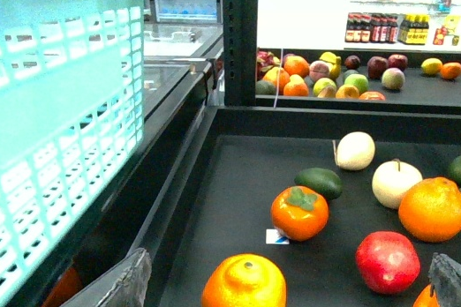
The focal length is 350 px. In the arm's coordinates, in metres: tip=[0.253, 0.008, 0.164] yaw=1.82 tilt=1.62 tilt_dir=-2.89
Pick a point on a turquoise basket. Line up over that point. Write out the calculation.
Turquoise basket: at (56, 133)
Where the gripper would land: below the image
Error right in the image ≈ -0.160 m
Error up in the image ≈ 0.175 m
Image right, in the arm's axes = (cos(yaw), sin(yaw)) = (cos(1.82), sin(1.82)) = (-0.247, 0.969)
Image up, in the arm's axes = (-sin(yaw), cos(yaw)) = (-0.969, -0.247)
Move = error right × image right + error up × image up = -0.160 × (-0.247, 0.969) + 0.175 × (-0.969, -0.247) = (-0.130, -0.198) m
Target = tip + move = (0.253, 0.008) + (-0.130, -0.198) = (0.123, -0.190) m
Distance to move = √((-0.130)² + (-0.198)²) = 0.237 m
Lined up to begin with (within 0.02 m)? 0.237 ≥ 0.02, so no
